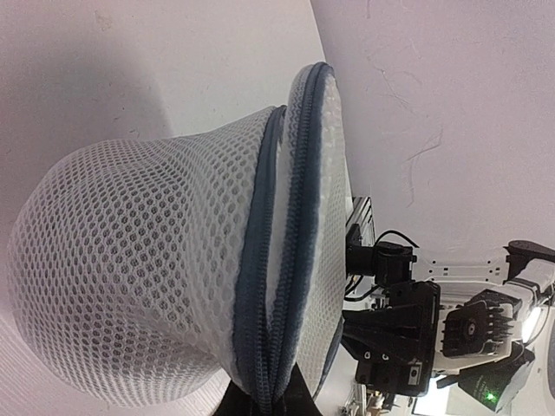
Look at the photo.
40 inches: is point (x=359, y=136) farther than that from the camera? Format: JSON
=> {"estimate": false}
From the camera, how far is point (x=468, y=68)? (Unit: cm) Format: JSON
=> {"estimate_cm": 46.7}
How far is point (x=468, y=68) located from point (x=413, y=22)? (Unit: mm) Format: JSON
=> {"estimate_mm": 148}
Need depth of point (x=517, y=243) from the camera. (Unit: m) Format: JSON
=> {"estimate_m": 0.424}
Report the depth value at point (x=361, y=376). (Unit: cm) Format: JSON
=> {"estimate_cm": 22.6}
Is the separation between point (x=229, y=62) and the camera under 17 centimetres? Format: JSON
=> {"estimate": false}
